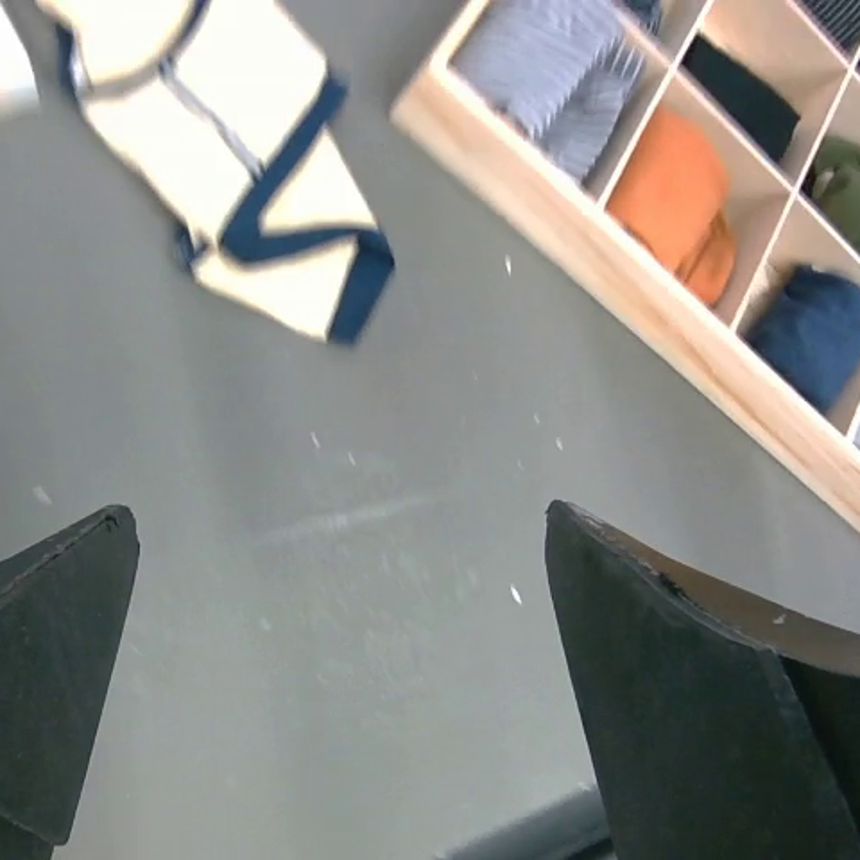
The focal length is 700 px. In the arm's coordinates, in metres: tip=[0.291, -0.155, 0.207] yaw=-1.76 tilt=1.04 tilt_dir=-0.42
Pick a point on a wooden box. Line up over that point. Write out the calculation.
Wooden box: at (780, 228)
Where the gripper would land: (193, 522)
Error right in the image ≈ 0.333 m
Error up in the image ≈ 0.172 m
Image right, in the arm's axes = (cos(yaw), sin(yaw)) = (cos(-1.76), sin(-1.76)) = (-0.188, -0.982)
Image up, in the arm's axes = (-sin(yaw), cos(yaw)) = (0.982, -0.188)
Move = error right × image right + error up × image up = 0.333 × (-0.188, -0.982) + 0.172 × (0.982, -0.188) = (0.106, -0.359) m
Target = tip + move = (0.291, -0.155) + (0.106, -0.359) = (0.397, -0.514) m
Distance to move = √(0.106² + (-0.359)²) = 0.374 m
Already lined up (within 0.02 m)? 0.374 ≥ 0.02, so no
